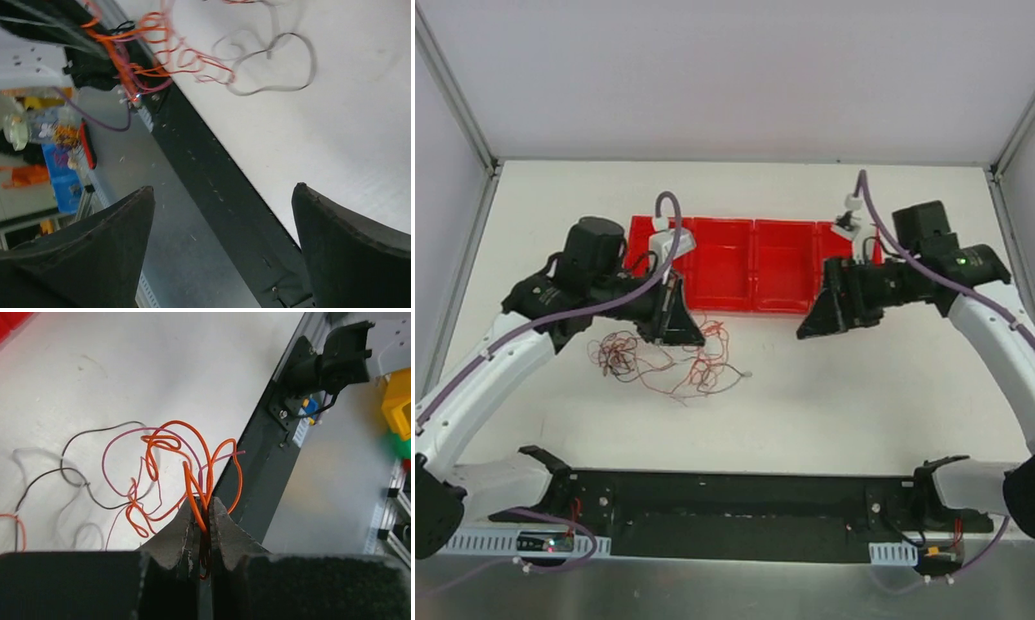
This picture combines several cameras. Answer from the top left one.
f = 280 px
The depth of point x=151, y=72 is 55.0 cm.
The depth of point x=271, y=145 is 37.3 cm.
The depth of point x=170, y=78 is 51.6 cm.
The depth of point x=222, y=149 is 44.4 cm.
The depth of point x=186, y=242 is 55.8 cm.
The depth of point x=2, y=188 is 246.1 cm.
